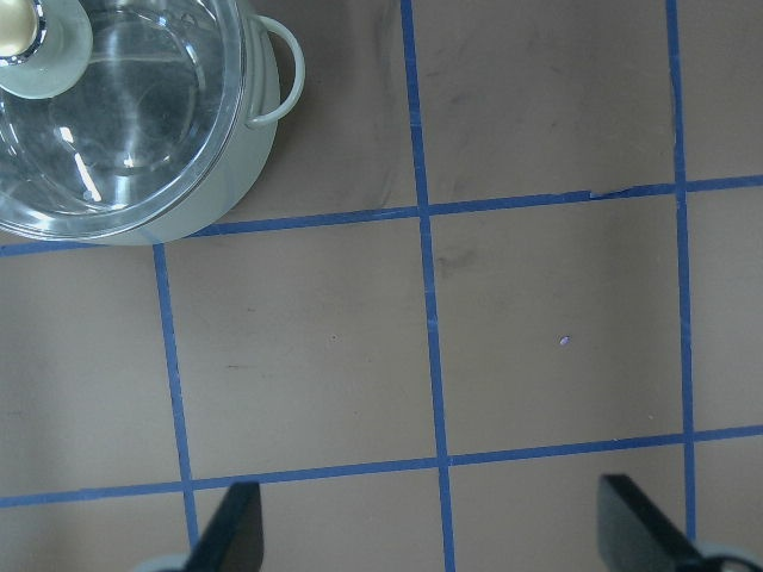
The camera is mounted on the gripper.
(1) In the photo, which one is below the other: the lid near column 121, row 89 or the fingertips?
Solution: The fingertips.
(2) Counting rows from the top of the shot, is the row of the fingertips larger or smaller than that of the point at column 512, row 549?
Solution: Smaller.
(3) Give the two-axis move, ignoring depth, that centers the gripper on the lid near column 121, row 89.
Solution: 21.9 centimetres to the left and 18.6 centimetres up.
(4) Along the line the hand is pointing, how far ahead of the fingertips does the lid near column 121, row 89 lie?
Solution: 28.9 centimetres.
